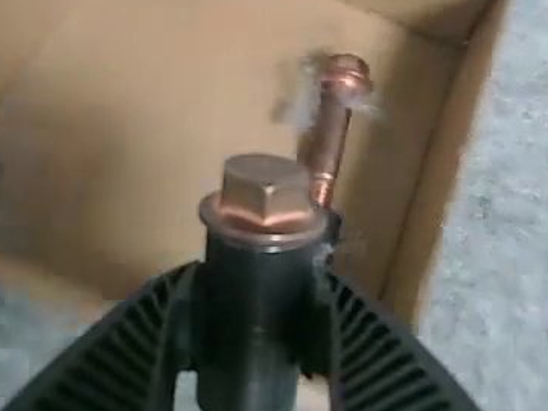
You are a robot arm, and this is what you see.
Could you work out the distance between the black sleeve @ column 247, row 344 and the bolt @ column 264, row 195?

2.5 cm

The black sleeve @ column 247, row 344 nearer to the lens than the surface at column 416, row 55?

yes

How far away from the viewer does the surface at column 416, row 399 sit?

9.4 cm

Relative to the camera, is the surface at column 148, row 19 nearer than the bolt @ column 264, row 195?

no

